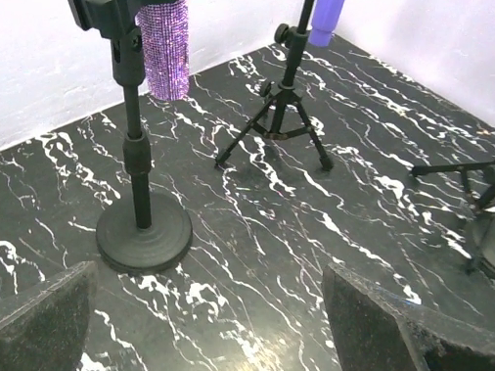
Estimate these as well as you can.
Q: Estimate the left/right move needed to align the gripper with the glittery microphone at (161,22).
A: 3.7 centimetres left
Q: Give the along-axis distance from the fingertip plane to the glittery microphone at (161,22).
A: around 20.3 centimetres
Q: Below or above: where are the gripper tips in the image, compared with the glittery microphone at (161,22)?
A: below
